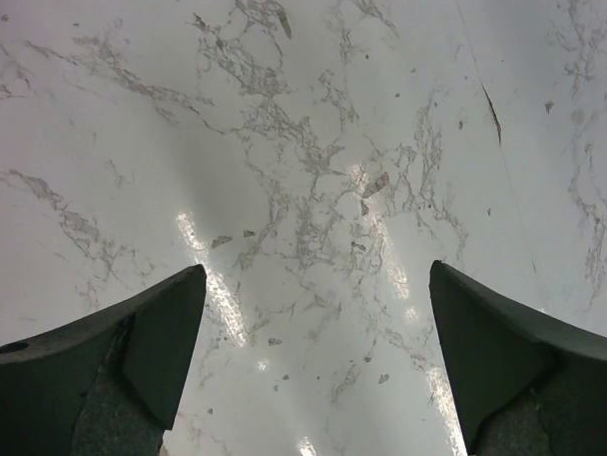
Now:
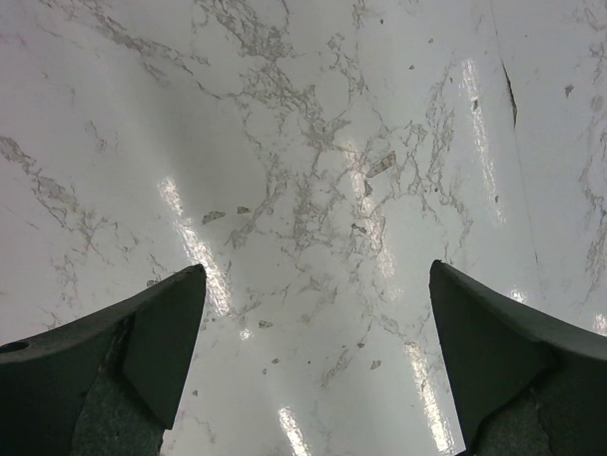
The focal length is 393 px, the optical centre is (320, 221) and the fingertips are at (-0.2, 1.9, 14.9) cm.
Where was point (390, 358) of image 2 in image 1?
[398, 372]
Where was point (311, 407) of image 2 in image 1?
[323, 423]
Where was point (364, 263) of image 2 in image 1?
[366, 279]
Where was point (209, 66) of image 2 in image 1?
[213, 106]
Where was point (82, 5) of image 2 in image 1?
[102, 61]
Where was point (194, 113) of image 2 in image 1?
[201, 148]
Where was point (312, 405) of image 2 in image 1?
[324, 421]
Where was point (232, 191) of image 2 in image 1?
[238, 217]
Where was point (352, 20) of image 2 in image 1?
[340, 57]
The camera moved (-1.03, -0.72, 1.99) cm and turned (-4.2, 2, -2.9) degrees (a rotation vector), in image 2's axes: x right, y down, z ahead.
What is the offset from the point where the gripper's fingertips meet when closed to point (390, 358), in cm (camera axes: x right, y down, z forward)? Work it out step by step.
In image 1: (398, 372)
Lens distortion: small
Without the rotation = (398, 372) rotated by (4.2, -2, 2.9) degrees = (375, 342)
Shift in y = 342 - 358 = -16 px
Pixels from centre = 342 - 221 = 121 px
Depth = (focal length * move down - pixels from centre * move ahead) / shift = (393 * (-0.72) - 121 * 1.99) / (-16) = (-282.96 - 240.79) / (-16) = -523.75 / (-16) = 32.7 cm
Right of the camera = (x - centre x) * depth / focal length = (390 - 320) * 32.7 / 393 = 5.8 cm
Down from the camera = (y - centre y) * depth / focal length = (358 - 221) * 32.7 / 393 = 11.4 cm
From the fingertips = (right, down, depth) - fingertips = (5.8, 11.4, 32.7) - (-0.2, 1.9, 14.9) = (6.0, 9.5, 17.8) cm
Is that point where the fingertips would close? no
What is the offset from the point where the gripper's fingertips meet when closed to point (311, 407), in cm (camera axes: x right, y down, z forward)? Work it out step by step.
In image 1: (323, 423)
Lens distortion: small
Without the rotation = (323, 423) rotated by (4.2, -2, 2.9) degrees = (300, 388)
Shift in y = 388 - 407 = -19 px
Pixels from centre = 388 - 221 = 167 px
Depth = (focal length * move down - pixels from centre * move ahead) / shift = (393 * (-0.72) - 167 * 1.99) / (-19) = (-282.96 - 332.33) / (-19) = -615.29 / (-19) = 32.4 cm
Right of the camera = (x - centre x) * depth / focal length = (311 - 320) * 32.4 / 393 = -0.7 cm
Down from the camera = (y - centre y) * depth / focal length = (407 - 221) * 32.4 / 393 = 15.3 cm
From the fingertips = (right, down, depth) - fingertips = (-0.7, 15.3, 32.4) - (-0.2, 1.9, 14.9) = (-0.5, 13.4, 17.5) cm
Is that point where the fingertips would close? no
